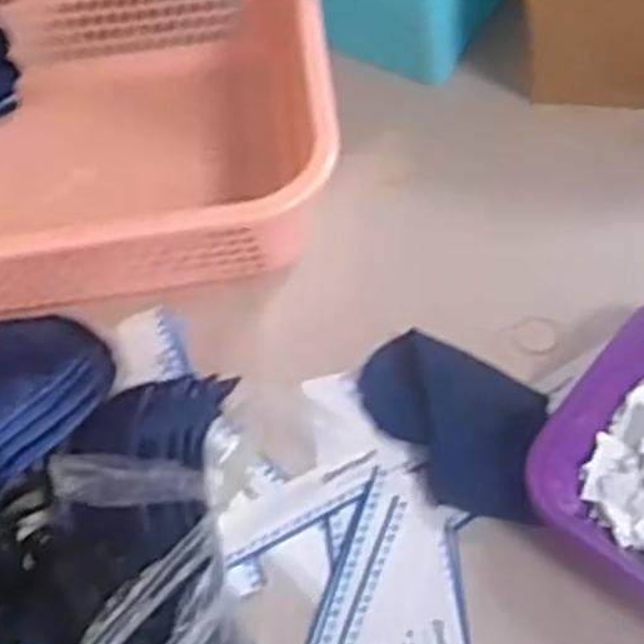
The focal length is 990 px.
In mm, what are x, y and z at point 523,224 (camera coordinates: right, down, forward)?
(151, -73, 733)

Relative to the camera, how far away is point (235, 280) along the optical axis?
2.348ft

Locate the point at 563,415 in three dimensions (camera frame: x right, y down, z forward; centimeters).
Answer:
(14.9, 5.8, 59.8)

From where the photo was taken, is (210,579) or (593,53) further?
(593,53)

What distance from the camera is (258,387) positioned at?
66.5 centimetres

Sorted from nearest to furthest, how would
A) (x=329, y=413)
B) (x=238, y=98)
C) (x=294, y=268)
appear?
(x=329, y=413), (x=294, y=268), (x=238, y=98)

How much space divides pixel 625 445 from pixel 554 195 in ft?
0.735

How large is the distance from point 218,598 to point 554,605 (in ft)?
0.630

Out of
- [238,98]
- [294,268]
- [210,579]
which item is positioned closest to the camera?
[210,579]

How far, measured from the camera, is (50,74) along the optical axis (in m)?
0.850

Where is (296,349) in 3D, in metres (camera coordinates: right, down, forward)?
(-0.015, 0.019, 0.680)

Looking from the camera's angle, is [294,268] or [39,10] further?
[39,10]

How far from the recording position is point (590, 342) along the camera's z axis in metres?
0.657

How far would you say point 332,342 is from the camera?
0.684 meters

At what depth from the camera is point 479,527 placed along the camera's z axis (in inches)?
23.34

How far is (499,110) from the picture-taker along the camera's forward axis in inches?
31.63

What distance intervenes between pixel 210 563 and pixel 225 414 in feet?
0.447

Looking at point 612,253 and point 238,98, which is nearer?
point 612,253

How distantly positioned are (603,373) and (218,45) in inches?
17.14

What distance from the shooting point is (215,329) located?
0.689 m

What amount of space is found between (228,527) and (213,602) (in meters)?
0.093

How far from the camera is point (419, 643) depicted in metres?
0.568

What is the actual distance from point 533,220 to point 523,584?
284 mm
